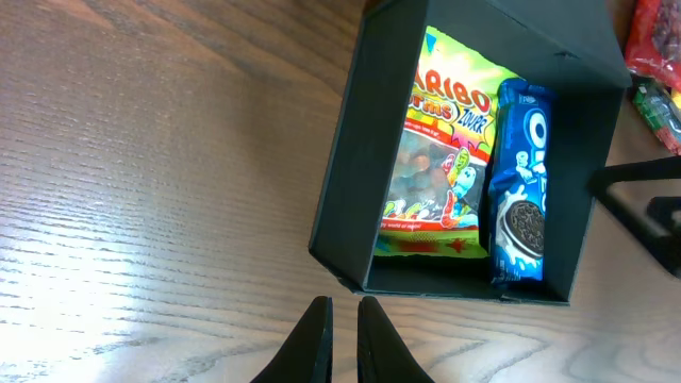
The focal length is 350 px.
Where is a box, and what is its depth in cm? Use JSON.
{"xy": [547, 37], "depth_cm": 22.7}
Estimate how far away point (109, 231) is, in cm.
20.7
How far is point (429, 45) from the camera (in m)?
0.259
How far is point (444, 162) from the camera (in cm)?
27.8
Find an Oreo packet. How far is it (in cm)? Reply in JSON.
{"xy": [516, 192], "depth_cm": 28.6}
